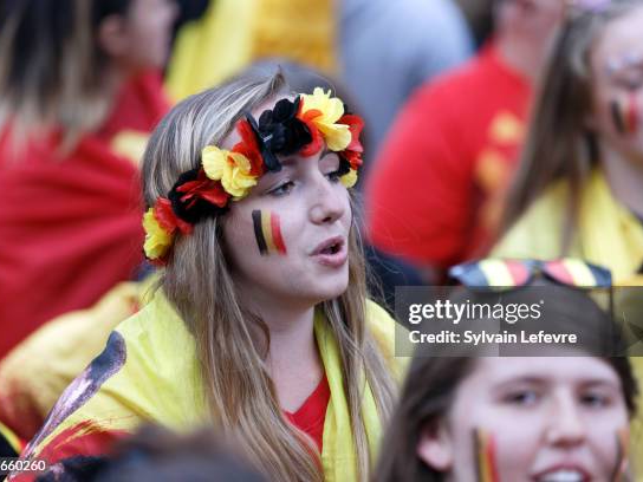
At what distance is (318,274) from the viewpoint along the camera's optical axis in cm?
548

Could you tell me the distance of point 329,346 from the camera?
573 centimetres

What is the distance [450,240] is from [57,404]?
5442mm

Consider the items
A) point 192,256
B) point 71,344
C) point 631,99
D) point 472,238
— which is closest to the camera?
point 192,256

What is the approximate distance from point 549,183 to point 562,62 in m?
0.41

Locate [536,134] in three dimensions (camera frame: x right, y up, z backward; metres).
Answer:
(0.66, 0.33, -9.41)

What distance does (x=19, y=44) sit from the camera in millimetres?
10190

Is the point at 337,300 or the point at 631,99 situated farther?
the point at 631,99

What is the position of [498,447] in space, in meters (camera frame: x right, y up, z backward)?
(0.26, -0.30, -4.46)

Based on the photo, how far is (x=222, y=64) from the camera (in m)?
12.0

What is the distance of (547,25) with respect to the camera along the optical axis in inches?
450

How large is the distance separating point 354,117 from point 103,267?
448 cm

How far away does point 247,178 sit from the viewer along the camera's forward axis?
5.41 m

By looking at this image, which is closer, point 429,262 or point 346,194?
point 346,194

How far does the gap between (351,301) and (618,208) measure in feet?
10.5

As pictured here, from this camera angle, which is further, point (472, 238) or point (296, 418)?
point (472, 238)

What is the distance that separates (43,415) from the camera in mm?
6814

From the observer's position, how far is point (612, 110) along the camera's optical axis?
897cm

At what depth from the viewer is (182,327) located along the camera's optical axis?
549 cm

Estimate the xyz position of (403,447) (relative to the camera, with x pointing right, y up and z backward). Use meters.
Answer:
(0.12, -0.31, -4.64)

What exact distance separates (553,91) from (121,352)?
4162mm

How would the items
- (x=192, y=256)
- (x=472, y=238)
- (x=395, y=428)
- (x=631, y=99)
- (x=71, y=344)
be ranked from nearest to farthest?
(x=395, y=428) < (x=192, y=256) < (x=71, y=344) < (x=631, y=99) < (x=472, y=238)

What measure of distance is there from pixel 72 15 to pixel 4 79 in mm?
319
